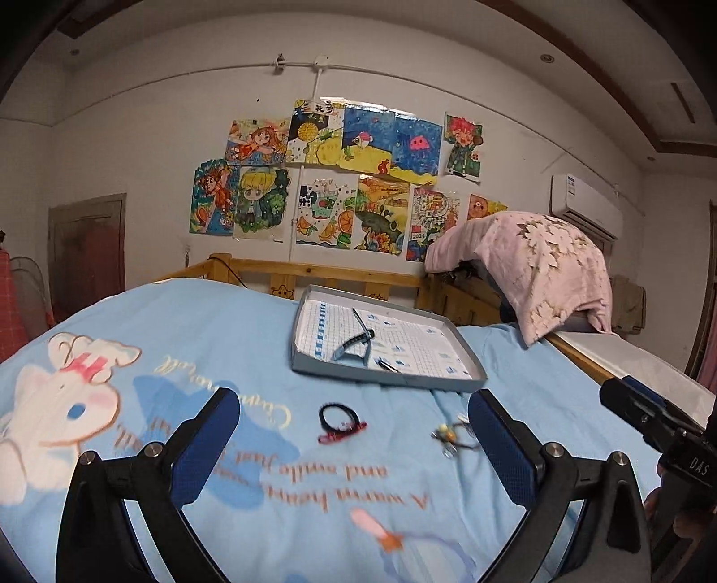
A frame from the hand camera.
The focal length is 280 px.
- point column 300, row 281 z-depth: 1.259 metres
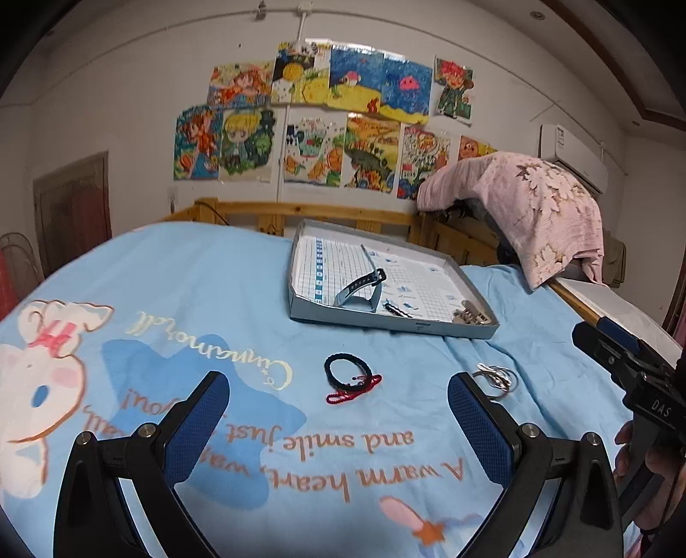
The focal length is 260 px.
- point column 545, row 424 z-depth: 0.222 metres
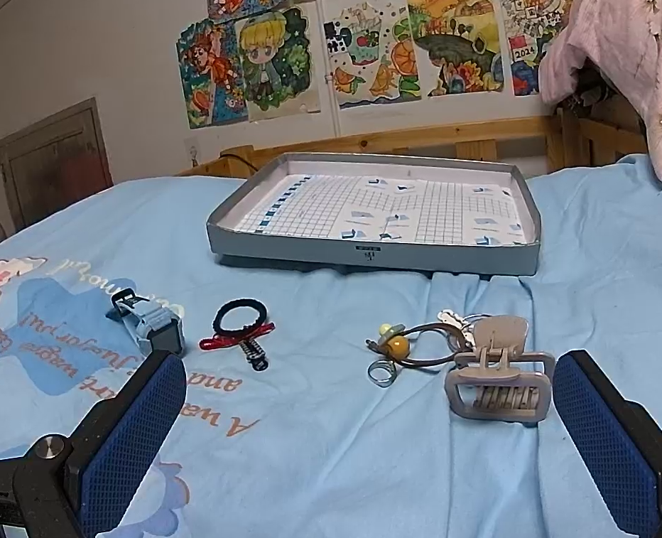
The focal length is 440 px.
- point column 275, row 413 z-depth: 0.259 metres
